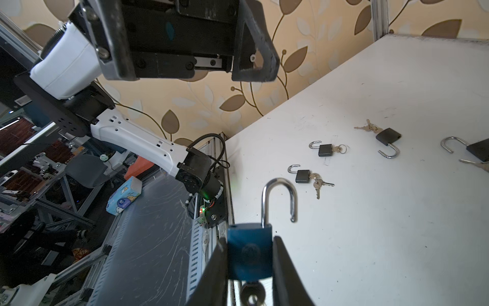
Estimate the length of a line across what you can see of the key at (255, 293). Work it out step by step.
Real span ≈ 1.3 cm
Endpoints: (240, 293), (265, 293)
Span in pixels = 265 − 240 = 25 px
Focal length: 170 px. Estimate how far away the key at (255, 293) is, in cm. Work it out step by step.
Depth = focal length × real span / span in pixels = 170 × 1.3 / 25 = 8.8 cm
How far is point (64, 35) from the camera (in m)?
0.23
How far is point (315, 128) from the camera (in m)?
0.49
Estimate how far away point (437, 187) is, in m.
0.27
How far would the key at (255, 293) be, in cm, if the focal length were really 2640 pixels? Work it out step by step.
Depth = focal length × real span / span in pixels = 2640 × 1.3 / 25 = 137.3 cm
